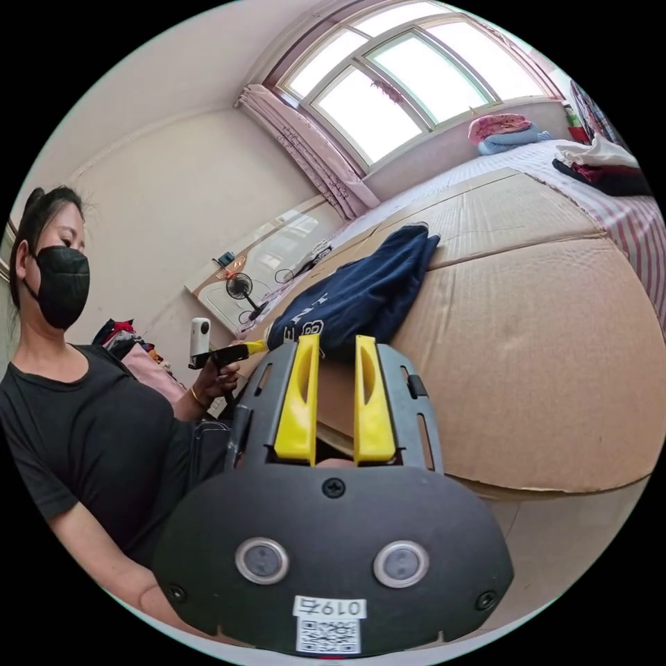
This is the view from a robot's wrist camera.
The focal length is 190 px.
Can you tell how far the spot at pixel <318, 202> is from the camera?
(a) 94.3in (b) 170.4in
a
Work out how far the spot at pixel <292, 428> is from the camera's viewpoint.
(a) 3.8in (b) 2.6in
b
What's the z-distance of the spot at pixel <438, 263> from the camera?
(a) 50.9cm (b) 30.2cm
b
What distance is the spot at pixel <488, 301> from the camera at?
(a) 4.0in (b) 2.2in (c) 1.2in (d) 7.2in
d
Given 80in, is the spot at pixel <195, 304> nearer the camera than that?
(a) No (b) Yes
b
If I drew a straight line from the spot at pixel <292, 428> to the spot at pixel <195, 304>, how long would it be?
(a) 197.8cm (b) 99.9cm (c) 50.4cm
a
